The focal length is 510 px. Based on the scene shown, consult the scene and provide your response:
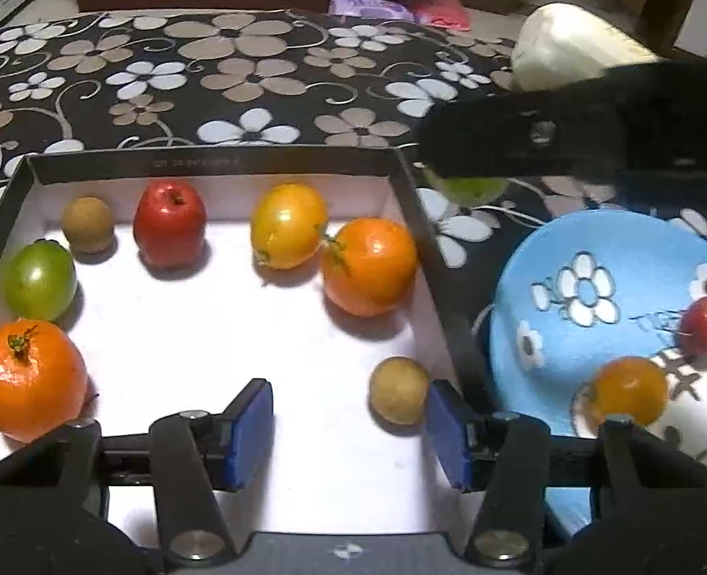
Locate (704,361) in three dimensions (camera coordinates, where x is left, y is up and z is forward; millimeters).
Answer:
(-183, -40, 222)

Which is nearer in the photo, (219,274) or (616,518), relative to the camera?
(616,518)

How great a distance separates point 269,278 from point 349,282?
4.5cm

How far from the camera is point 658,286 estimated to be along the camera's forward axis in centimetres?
24.4

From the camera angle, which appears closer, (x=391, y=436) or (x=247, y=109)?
(x=391, y=436)

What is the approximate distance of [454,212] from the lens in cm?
26.9

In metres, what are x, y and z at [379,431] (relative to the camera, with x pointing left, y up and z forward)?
(-0.009, -0.052, 0.182)

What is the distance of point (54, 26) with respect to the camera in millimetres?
369

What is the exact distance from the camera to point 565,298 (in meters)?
0.229

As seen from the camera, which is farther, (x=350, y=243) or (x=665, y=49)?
(x=665, y=49)

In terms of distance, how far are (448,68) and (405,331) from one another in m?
0.278

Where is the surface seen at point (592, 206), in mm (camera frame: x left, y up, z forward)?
(-153, 51, 302)

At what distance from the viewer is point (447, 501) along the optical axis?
16.8 cm

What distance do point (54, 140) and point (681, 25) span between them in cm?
286.6

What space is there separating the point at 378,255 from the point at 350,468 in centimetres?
7.8

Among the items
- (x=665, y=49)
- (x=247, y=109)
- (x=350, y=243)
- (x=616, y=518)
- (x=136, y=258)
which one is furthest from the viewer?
(x=665, y=49)

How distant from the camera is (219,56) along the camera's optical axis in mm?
354

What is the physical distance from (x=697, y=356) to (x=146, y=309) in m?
0.266

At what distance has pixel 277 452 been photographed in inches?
6.73

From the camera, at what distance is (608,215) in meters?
0.238

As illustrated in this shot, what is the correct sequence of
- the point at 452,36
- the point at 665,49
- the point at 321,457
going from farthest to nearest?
the point at 665,49 → the point at 452,36 → the point at 321,457

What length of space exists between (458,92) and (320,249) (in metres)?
0.209

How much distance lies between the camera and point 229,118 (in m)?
0.302
